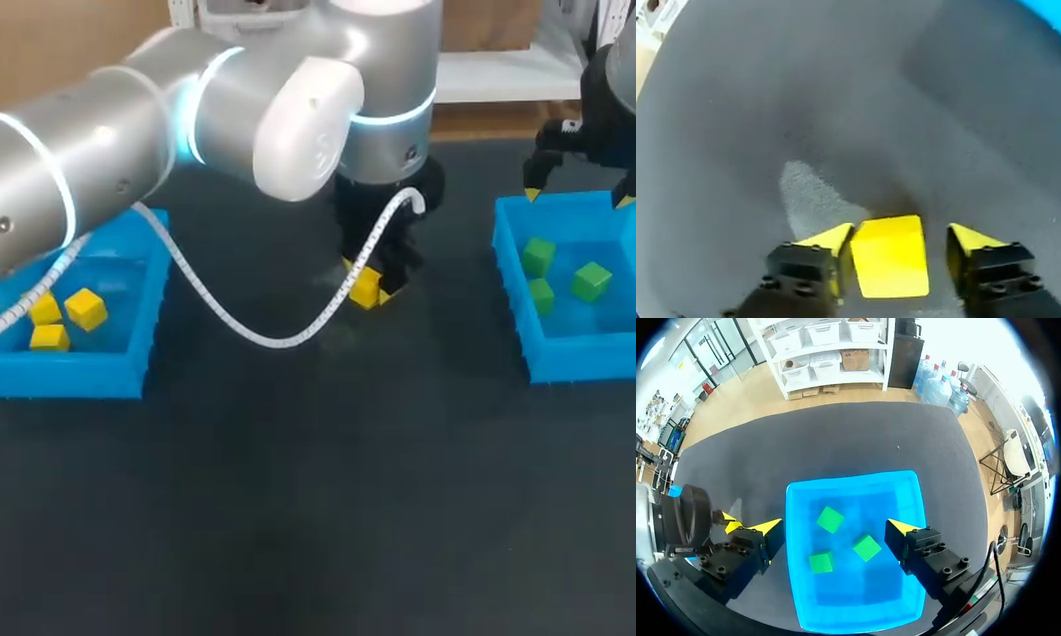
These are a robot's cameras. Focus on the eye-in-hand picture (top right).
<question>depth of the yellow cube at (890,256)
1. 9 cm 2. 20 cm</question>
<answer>1</answer>
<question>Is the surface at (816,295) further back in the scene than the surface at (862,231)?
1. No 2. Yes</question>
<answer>1</answer>
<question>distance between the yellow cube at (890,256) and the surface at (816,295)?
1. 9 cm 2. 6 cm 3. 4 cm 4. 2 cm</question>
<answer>3</answer>
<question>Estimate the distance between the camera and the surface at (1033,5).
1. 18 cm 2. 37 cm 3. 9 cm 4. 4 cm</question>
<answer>3</answer>
